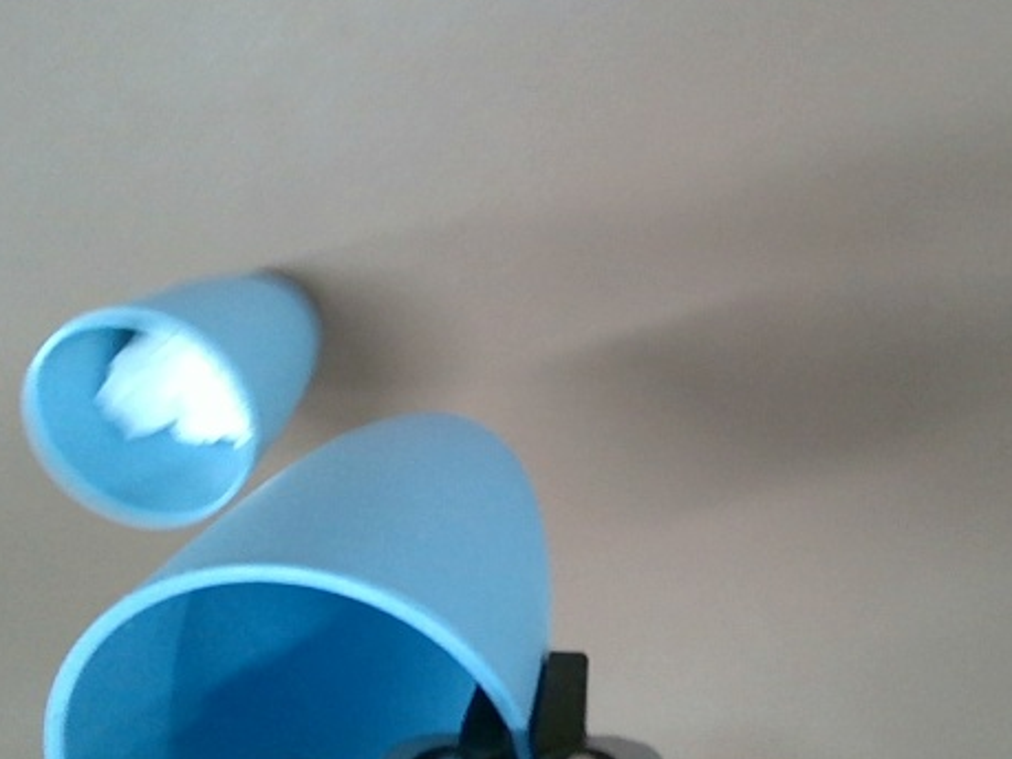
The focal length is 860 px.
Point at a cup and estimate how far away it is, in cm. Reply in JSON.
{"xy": [329, 627], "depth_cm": 20.7}
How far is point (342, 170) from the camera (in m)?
0.359
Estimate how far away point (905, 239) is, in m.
0.362
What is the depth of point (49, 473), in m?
0.420
